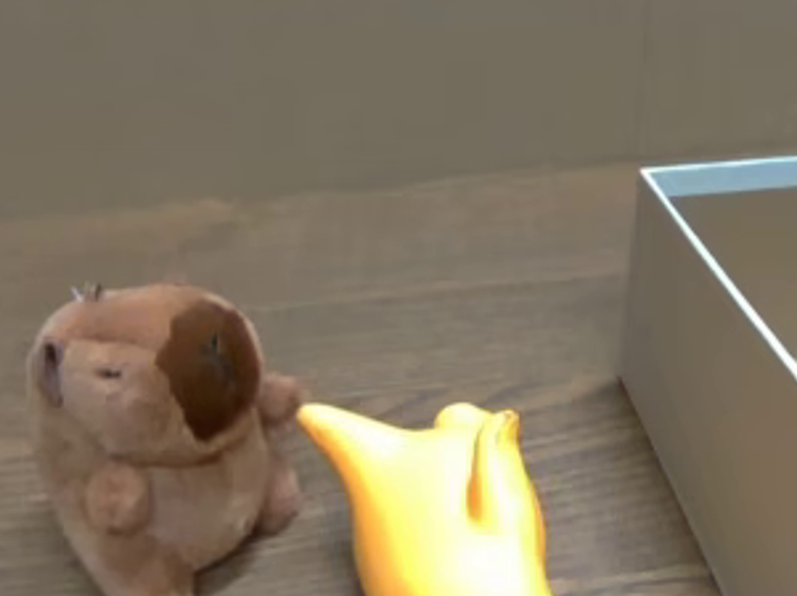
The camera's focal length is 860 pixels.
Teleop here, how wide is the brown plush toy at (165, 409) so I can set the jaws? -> 85 mm.
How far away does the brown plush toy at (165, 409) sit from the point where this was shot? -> 259 mm.
